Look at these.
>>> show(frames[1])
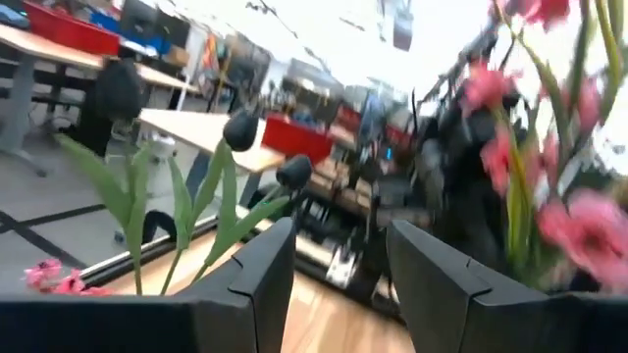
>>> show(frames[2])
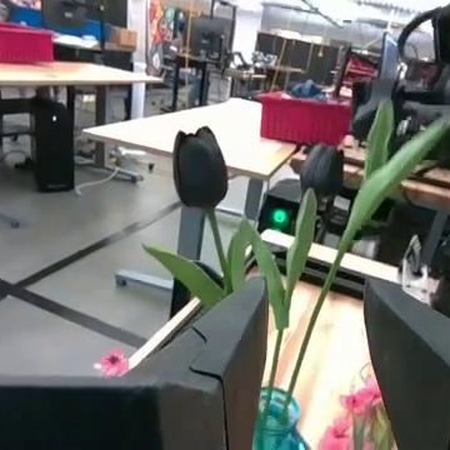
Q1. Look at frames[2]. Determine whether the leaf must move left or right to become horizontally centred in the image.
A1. left

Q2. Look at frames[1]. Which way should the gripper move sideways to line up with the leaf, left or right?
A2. left

